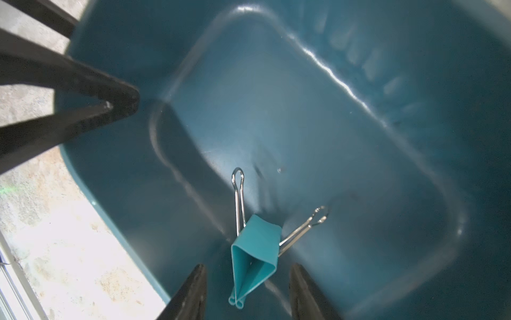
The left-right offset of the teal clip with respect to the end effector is 5 millimetres to the right.
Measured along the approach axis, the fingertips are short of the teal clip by 26 millimetres.
